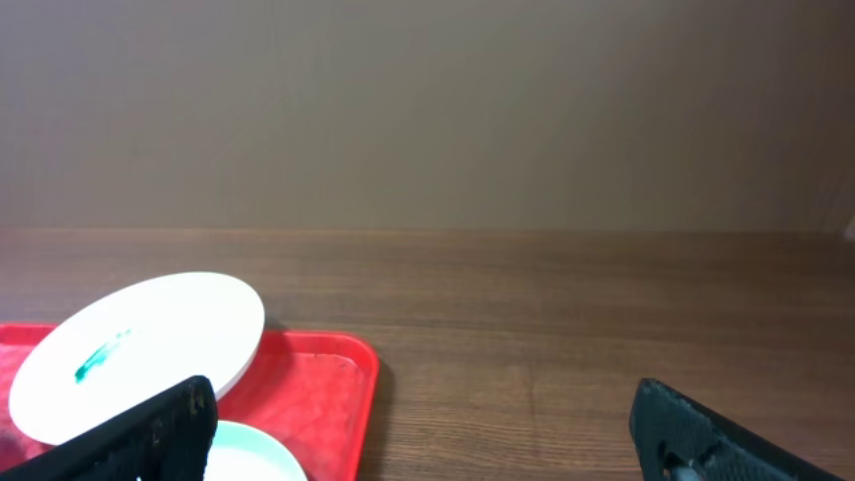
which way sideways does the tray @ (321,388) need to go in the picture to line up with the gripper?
Right

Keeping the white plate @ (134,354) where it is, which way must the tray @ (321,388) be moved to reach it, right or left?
Left

